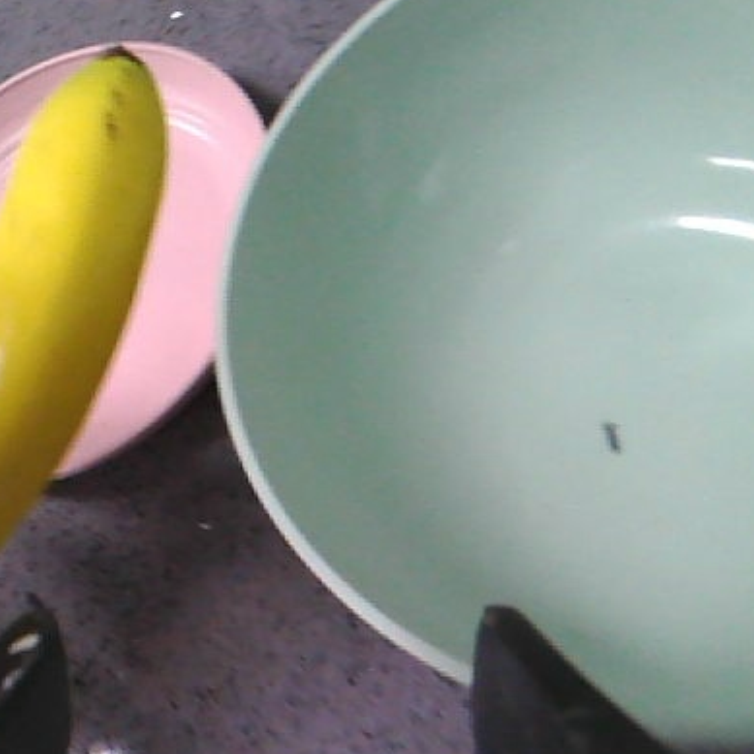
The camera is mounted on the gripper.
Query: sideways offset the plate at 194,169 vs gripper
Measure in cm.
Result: Left: 2.3 cm
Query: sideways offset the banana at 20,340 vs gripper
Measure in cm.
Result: Left: 5.5 cm
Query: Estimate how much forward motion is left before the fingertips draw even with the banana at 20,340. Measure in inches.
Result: 4.5 in
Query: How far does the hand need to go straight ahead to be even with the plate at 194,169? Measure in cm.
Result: 29.6 cm
